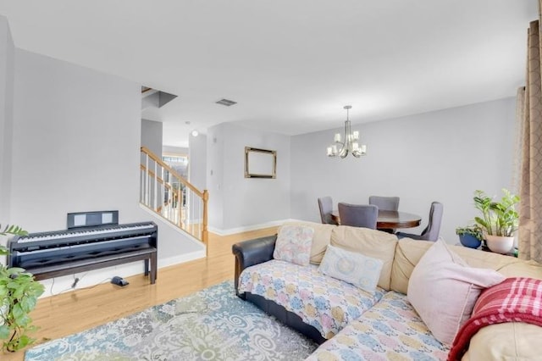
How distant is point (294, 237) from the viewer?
7.89 ft

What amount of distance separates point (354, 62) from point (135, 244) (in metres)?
3.31

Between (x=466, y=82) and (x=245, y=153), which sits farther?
(x=245, y=153)

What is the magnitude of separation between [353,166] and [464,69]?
2.84m

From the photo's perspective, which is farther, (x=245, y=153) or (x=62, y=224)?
(x=245, y=153)

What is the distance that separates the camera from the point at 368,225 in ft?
9.47

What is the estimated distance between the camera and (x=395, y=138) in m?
4.61

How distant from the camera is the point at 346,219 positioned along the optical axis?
10.0 feet

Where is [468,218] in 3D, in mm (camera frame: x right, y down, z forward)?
(3196, 609, 3768)

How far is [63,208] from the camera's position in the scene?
2.57 m

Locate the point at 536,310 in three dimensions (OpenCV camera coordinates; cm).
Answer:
(92, 45, 81)

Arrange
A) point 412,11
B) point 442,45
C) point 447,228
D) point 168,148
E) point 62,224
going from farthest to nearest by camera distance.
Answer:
point 168,148 > point 447,228 > point 62,224 > point 442,45 > point 412,11

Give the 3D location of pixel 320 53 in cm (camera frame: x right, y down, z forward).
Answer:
(49, -126, 232)

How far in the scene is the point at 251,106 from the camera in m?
3.96

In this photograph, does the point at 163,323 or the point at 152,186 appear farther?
the point at 152,186

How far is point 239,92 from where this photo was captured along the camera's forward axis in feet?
11.0

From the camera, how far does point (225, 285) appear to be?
9.06 feet

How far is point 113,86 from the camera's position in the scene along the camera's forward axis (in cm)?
287

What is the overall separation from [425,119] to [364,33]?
300cm

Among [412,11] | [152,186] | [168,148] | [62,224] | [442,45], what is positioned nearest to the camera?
[412,11]

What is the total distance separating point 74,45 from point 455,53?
3.71 metres

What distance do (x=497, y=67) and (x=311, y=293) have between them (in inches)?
124

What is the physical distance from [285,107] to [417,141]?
2549mm
